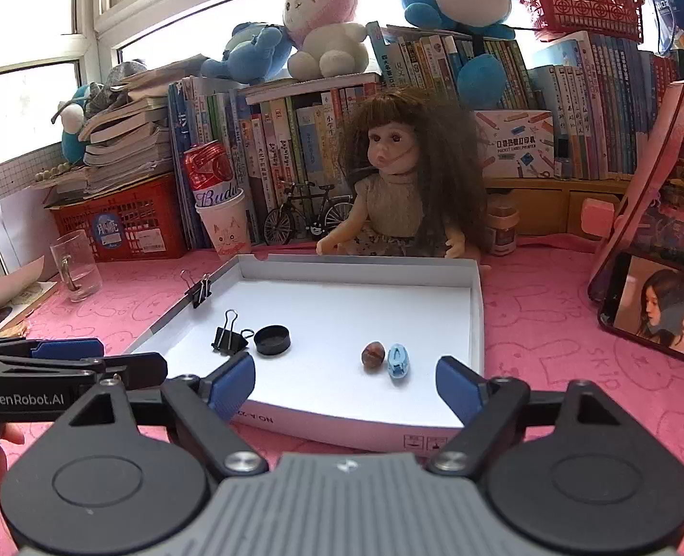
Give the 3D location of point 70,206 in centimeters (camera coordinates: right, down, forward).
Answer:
(-54.9, -14.2, 56.2)

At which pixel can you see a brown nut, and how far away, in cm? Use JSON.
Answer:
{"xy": [373, 354], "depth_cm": 28.3}

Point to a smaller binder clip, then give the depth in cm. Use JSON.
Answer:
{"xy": [200, 290], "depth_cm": 38.1}

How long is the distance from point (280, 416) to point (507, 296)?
266mm

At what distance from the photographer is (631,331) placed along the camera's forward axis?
25.3 cm

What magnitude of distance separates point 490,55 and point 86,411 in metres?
0.540

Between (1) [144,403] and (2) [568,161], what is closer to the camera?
(1) [144,403]

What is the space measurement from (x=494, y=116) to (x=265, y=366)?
417mm

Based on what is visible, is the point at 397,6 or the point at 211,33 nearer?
the point at 397,6

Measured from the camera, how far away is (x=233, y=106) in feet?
1.636

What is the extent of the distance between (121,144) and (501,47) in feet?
2.085

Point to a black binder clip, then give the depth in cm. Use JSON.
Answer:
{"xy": [229, 338], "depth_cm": 32.0}

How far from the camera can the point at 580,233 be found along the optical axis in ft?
1.411

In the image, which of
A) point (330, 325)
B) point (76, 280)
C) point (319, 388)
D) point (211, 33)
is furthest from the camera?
point (211, 33)

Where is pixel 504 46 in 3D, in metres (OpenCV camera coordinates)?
(0.241, -0.343, 0.411)

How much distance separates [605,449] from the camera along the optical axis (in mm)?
49

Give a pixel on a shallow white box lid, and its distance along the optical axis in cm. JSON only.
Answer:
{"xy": [477, 313], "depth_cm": 29.3}

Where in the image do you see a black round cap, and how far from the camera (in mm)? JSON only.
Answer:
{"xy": [272, 340], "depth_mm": 326}

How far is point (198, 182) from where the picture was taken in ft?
1.522

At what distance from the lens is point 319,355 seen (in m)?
0.311

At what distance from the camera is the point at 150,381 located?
0.188m

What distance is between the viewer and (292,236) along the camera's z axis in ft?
1.783
